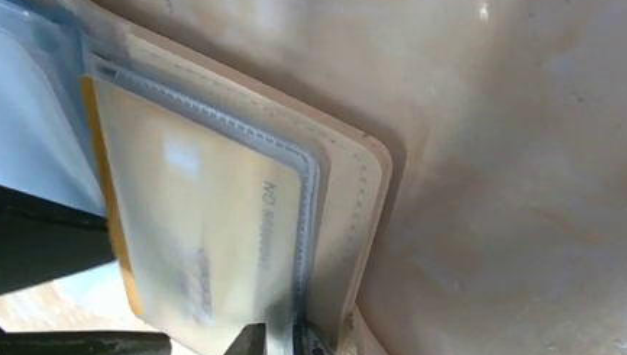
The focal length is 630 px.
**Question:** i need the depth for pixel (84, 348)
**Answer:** I'd say 128 mm.

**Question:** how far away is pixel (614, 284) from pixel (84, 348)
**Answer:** About 102 mm apart.

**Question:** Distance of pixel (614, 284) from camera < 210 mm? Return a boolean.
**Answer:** True

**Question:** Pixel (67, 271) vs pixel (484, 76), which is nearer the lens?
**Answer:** Pixel (484, 76), I think.

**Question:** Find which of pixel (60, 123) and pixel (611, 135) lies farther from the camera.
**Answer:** Probably pixel (60, 123).

